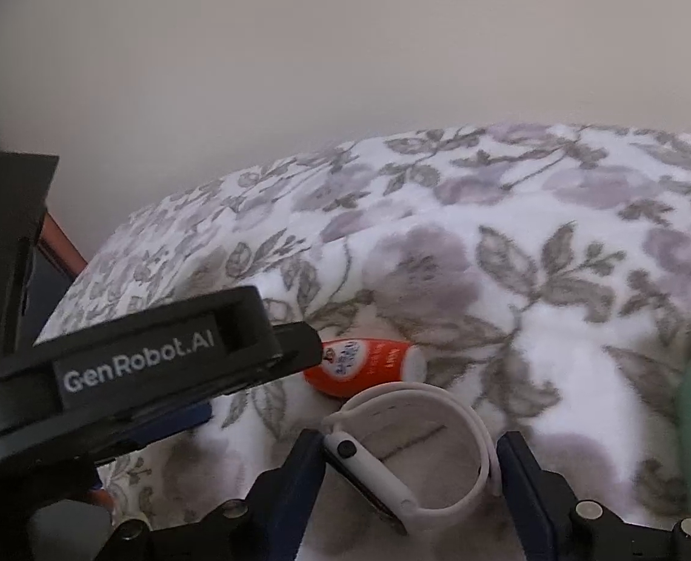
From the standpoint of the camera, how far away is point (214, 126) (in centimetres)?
46.0

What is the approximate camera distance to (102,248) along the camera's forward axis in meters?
0.636

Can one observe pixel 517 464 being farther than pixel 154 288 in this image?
No

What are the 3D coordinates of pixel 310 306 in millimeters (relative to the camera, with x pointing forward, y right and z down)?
(216, -20, 15)

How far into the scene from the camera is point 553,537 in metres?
0.054

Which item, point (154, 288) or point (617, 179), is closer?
point (617, 179)

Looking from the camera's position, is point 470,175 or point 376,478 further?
point 470,175

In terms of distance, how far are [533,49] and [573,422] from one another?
0.287 m

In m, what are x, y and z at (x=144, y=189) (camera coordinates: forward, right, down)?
(0.636, -0.392, -0.186)

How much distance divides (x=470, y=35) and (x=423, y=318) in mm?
254

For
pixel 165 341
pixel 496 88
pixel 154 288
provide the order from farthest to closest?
pixel 154 288, pixel 496 88, pixel 165 341

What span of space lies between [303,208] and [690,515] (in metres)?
0.315

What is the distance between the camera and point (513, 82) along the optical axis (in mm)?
264

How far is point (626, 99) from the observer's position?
0.218 metres

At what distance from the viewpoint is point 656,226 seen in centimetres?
14.8

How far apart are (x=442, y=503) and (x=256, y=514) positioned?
73 millimetres

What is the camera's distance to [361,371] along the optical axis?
0.475 ft

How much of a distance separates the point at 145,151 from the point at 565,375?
0.670m

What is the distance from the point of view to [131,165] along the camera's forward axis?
598 millimetres

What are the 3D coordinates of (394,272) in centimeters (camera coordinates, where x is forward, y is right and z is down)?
(20.4, 2.7, -0.5)

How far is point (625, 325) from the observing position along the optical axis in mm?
123

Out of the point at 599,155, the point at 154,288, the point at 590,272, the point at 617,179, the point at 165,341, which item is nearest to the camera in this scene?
the point at 165,341

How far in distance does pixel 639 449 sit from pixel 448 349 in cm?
9.0
